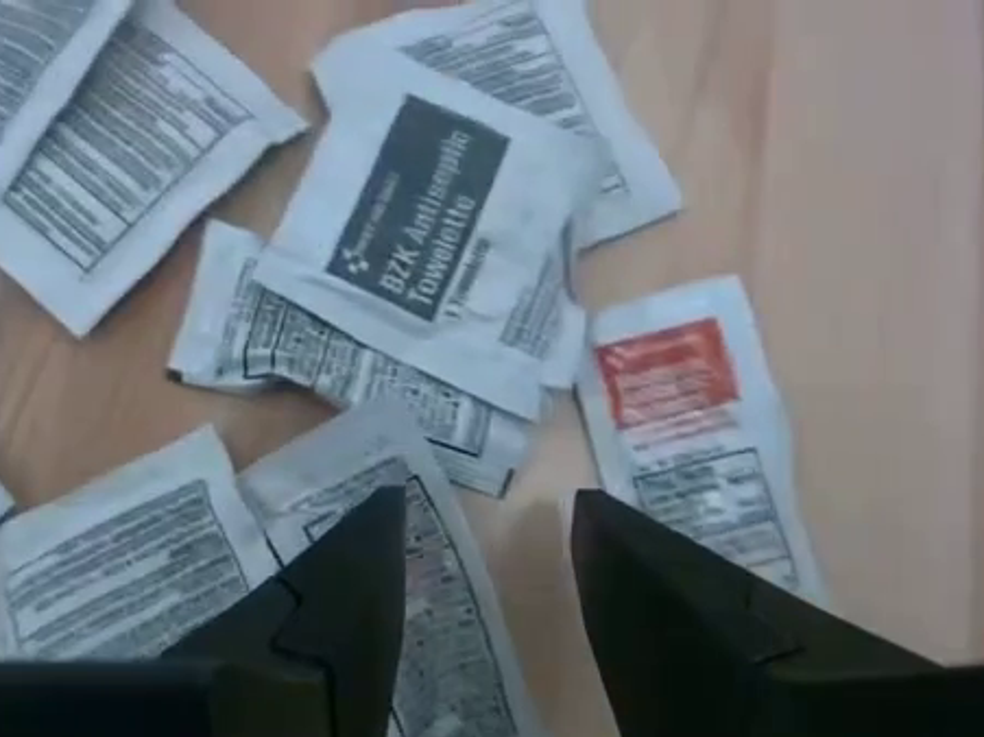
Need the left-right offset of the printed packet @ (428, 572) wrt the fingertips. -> 1.0 cm left
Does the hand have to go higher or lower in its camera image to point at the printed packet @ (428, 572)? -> down
